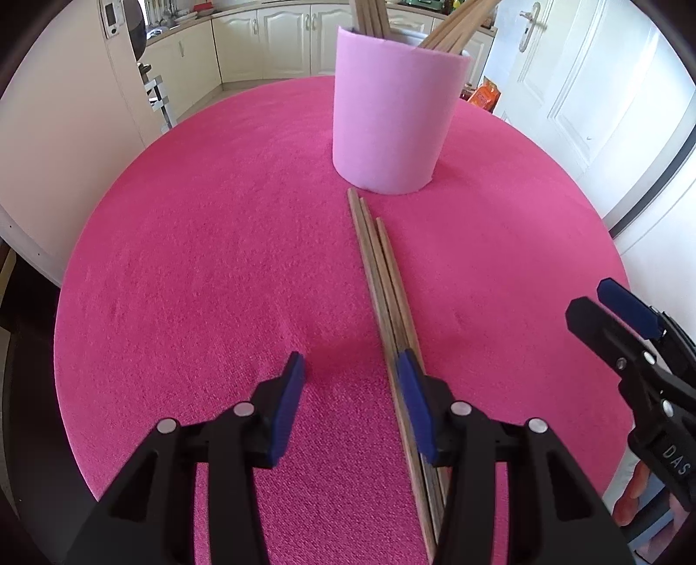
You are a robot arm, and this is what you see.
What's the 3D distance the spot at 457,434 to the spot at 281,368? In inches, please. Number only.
3.7
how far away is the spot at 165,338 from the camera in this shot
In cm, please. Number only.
13.3
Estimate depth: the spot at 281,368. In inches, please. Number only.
5.2
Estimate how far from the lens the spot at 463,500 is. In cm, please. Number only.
4.4
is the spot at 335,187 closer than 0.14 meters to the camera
No.
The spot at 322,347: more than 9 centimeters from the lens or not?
Yes.
